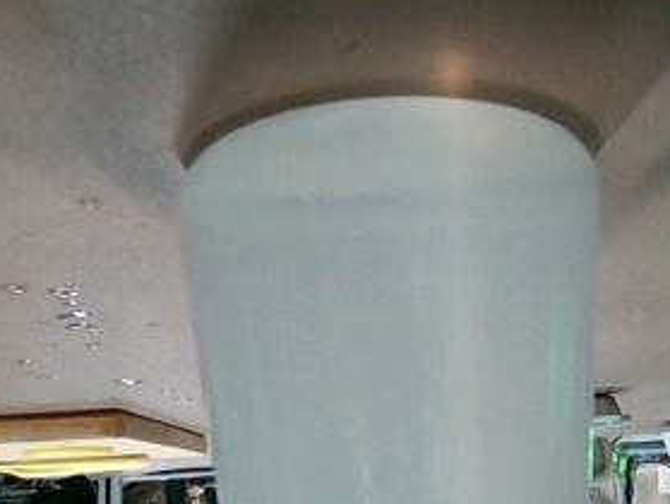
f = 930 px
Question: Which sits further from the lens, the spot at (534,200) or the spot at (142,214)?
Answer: the spot at (142,214)

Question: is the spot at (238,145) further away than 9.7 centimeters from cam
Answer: yes

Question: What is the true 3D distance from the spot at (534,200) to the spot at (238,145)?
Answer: 4 centimeters

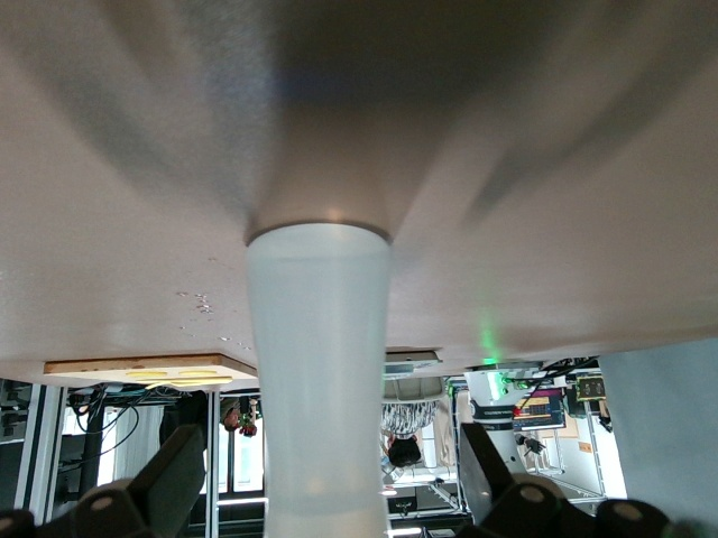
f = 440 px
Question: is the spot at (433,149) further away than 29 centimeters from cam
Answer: no

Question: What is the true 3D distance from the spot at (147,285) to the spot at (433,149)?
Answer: 20 centimeters

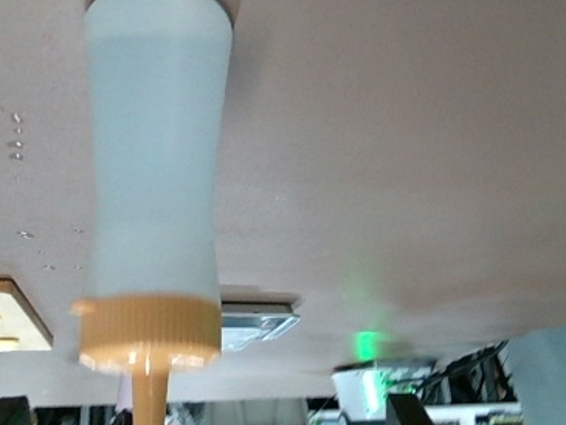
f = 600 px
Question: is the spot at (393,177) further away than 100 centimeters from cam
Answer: no

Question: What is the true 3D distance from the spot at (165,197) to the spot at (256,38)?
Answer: 11 centimeters

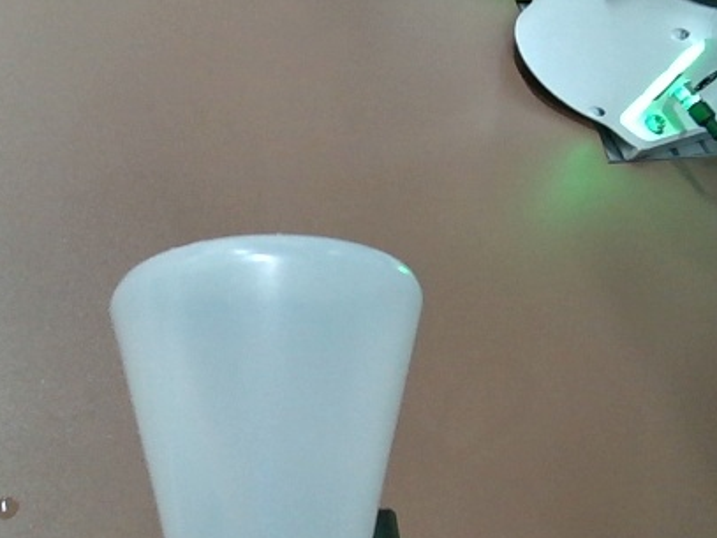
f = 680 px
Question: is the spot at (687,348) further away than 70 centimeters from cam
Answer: no

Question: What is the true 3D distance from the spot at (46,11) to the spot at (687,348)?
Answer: 47 centimeters

